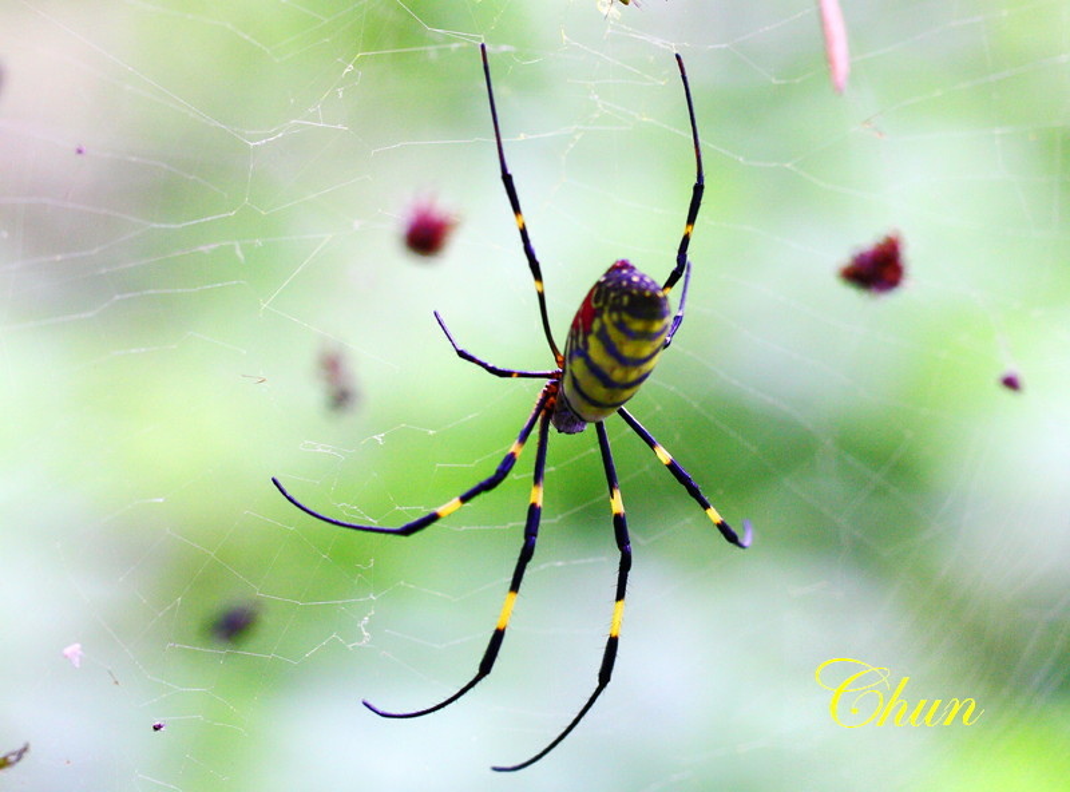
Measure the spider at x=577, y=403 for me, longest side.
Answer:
0.097 meters
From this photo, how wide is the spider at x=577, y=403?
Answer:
0.062 meters
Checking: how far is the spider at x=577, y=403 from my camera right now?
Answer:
0.167 meters
